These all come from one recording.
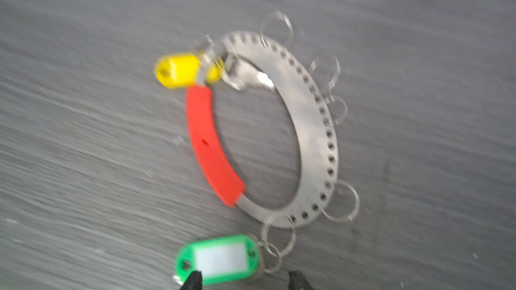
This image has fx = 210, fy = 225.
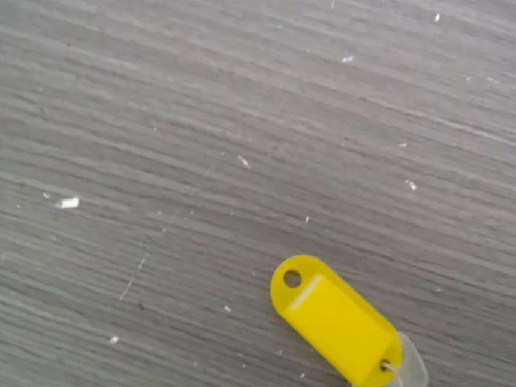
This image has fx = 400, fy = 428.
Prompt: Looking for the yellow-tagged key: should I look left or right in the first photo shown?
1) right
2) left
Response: 2) left

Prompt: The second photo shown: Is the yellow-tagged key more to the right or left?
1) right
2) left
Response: 1) right

